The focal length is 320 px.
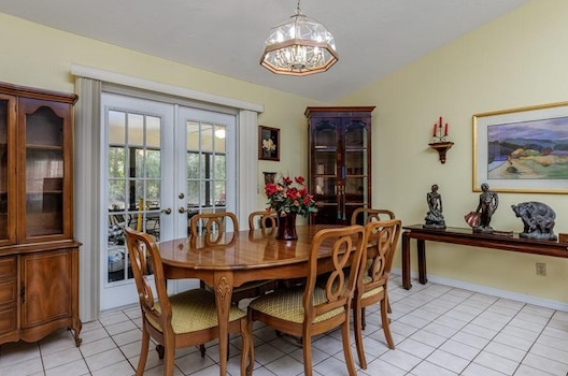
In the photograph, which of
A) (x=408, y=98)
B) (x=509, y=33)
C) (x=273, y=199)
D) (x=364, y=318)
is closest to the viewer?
(x=273, y=199)

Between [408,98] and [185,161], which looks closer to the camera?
[185,161]

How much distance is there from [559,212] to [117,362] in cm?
395

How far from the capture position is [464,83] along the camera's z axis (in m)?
3.65

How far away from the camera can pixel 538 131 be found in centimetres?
321

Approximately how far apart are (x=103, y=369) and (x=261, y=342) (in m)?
1.07

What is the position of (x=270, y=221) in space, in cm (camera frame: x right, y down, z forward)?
(-16, 37, 356)

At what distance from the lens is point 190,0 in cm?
246

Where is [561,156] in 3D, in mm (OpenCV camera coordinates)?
(2599, -302, 3097)

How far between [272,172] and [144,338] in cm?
263

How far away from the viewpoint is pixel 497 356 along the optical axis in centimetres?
227

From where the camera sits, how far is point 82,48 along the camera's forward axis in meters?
2.62

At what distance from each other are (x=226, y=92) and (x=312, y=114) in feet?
3.79

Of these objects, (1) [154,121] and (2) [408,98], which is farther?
(2) [408,98]

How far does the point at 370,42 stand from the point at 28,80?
317cm

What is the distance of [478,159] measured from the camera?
357cm

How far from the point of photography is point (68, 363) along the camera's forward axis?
2.07m

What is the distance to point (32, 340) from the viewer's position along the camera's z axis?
6.99ft

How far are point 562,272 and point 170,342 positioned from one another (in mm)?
3521

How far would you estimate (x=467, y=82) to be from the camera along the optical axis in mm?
3622

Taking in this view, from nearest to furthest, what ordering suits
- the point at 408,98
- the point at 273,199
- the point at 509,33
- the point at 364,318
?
the point at 273,199, the point at 364,318, the point at 509,33, the point at 408,98

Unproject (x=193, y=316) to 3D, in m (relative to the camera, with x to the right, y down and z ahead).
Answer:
(-0.50, 0.71, 1.77)

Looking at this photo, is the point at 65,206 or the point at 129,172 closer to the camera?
the point at 65,206
